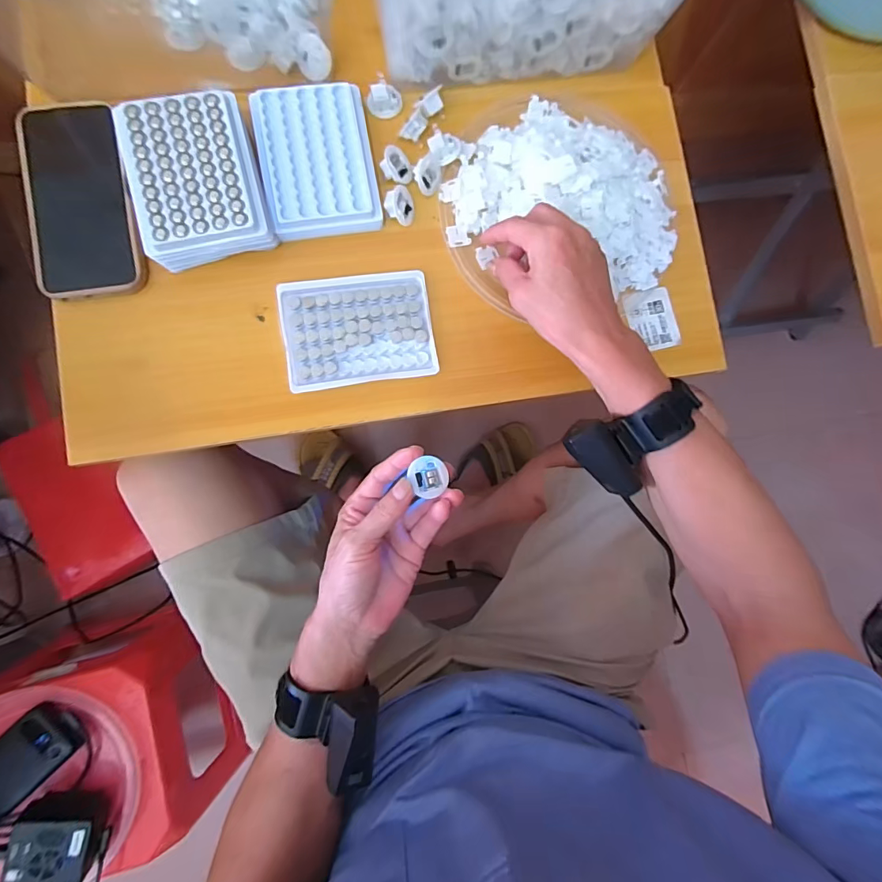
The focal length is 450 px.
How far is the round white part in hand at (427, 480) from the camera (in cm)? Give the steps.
Edge pixels: (427, 455), (427, 500)
True size ~ 3.6 cm
Size in pixels = 500 - 455 = 45 px
Distance from the camera = focal length * true size / size in pixels = 450 * 3.6 / 45 = 36.0 cm
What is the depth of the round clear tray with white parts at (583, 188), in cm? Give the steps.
Edge pixels: (443, 212), (676, 212)
True size ~ 21.7 cm
Size in pixels = 676 - 443 = 233 px
Distance from the camera = focal length * true size / size in pixels = 450 * 21.7 / 233 = 41.9 cm
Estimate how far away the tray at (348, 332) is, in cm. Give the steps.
Edge pixels: (282, 340), (431, 319)
True size ~ 13.4 cm
Size in pixels = sqrt((431 - 282)**2 + (340 - 319)**2) = 150 px
Distance from the camera = focal length * true size / size in pixels = 450 * 13.4 / 150 = 40.2 cm
